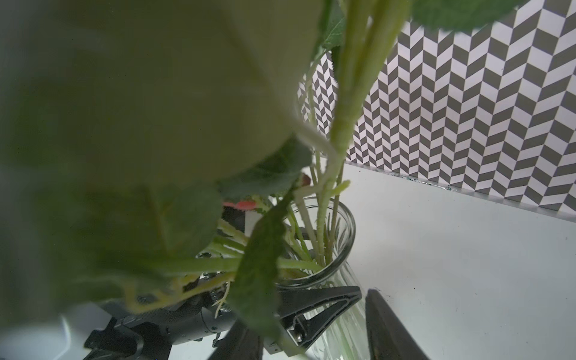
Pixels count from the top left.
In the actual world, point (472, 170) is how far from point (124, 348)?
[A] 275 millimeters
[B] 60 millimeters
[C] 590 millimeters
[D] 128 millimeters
C
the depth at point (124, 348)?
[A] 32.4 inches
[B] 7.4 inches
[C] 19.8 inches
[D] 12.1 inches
B
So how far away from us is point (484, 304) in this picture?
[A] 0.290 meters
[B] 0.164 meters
A
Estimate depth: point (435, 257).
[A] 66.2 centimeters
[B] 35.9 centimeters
B
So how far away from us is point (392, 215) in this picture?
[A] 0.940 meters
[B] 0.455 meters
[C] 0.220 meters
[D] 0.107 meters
B
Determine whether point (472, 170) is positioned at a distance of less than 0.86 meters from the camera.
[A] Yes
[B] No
A
